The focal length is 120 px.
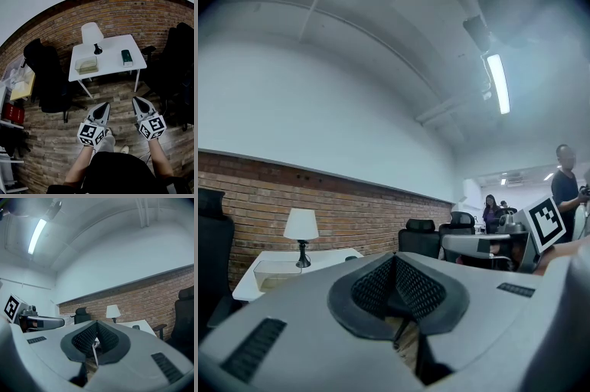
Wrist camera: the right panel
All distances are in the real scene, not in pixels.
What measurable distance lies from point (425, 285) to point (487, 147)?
3.68 meters

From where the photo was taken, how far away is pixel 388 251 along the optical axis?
1.39 m

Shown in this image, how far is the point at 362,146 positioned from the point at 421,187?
3.454ft

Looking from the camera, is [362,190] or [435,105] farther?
[435,105]

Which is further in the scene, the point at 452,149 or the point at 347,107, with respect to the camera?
the point at 452,149

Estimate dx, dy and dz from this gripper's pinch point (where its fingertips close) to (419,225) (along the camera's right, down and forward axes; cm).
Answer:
(30.9, 31.4, 128.4)

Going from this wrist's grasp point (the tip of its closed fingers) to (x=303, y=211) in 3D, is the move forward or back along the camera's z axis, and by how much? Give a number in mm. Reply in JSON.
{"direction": "forward", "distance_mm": 462}

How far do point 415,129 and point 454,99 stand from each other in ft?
2.75

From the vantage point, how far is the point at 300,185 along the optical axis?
0.82 m

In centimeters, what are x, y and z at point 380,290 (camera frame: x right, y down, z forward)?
(-1.1, 7.7, 7.9)

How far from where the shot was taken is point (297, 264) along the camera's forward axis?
1.772ft

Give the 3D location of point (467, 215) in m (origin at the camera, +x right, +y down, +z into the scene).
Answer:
(0.846, 0.224, 1.181)

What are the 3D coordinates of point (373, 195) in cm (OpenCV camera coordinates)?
(-24.2, -1.3, 131.4)

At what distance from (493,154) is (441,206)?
2.00 metres

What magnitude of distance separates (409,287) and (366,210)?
120.3 cm

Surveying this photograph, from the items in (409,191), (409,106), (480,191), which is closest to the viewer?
(409,191)

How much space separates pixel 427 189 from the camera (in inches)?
73.98

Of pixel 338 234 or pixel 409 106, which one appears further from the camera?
pixel 409 106

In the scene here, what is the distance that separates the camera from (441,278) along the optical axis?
0.199 ft

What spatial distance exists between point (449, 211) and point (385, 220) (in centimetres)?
212.8

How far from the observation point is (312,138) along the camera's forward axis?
779 millimetres

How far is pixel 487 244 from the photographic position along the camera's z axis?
0.12m

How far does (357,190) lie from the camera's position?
1187mm

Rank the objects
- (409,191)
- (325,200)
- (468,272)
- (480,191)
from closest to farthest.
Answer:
(468,272) → (325,200) → (409,191) → (480,191)

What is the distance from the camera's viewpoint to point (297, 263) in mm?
549

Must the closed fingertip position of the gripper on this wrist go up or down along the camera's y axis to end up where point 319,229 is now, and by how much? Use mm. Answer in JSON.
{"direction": "down", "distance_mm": 238}

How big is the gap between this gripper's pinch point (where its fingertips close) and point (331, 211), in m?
1.06
